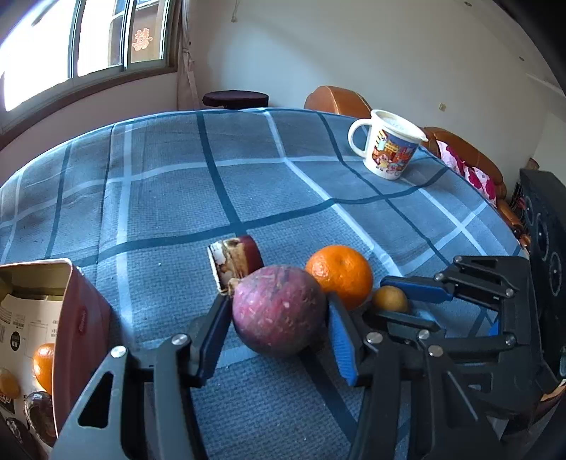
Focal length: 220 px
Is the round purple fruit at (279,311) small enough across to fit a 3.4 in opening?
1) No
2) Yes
2
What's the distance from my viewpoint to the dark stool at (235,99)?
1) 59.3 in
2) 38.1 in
1
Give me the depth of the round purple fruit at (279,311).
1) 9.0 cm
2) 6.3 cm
1
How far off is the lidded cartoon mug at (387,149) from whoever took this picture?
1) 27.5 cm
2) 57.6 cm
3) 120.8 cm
1
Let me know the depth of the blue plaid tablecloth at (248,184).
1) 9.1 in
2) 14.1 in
1
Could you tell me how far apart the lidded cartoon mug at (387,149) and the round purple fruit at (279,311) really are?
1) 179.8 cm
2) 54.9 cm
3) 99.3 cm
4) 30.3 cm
4
